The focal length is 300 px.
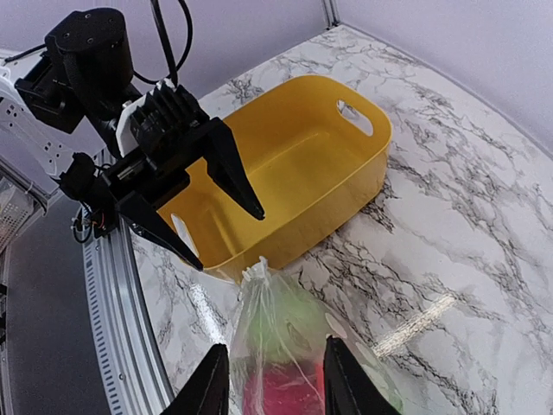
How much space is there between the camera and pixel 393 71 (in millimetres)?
551

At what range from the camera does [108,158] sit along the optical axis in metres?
0.711

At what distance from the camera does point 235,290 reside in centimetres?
41.5

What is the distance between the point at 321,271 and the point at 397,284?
0.103 metres

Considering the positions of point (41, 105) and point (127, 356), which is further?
point (127, 356)

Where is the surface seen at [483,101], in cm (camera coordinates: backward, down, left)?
(-44.9, -20.0, -41.3)

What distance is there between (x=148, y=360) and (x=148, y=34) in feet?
2.242

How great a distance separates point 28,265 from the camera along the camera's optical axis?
0.618 m

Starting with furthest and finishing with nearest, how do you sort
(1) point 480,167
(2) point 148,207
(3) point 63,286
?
1. (3) point 63,286
2. (1) point 480,167
3. (2) point 148,207

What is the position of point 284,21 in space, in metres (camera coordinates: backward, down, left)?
(-0.728, -0.515, -0.043)

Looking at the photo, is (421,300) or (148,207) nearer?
(148,207)

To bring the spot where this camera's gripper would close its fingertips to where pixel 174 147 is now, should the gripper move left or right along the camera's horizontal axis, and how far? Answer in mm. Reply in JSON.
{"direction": "left", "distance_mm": 74}

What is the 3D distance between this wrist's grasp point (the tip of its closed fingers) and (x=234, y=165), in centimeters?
16.5

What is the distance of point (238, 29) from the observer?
0.691 meters

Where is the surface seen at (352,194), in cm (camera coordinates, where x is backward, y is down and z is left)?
(-34.7, -1.3, -10.0)

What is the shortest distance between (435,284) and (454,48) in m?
0.454

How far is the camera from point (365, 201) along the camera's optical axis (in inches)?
15.53

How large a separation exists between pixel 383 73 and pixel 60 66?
0.575 metres

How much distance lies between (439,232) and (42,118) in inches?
19.57

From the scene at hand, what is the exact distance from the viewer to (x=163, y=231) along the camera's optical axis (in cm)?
20.8

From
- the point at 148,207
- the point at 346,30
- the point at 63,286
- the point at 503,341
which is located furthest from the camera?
the point at 346,30

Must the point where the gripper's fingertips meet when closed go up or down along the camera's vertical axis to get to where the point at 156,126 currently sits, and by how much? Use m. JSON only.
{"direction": "up", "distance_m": 0.096}

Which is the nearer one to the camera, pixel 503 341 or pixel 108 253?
pixel 503 341

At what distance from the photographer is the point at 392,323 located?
32.4 cm

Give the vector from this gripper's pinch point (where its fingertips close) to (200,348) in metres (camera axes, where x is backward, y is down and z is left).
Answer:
(-0.288, 0.151, 0.099)

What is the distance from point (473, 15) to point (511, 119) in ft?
0.659

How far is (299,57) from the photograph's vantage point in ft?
2.214
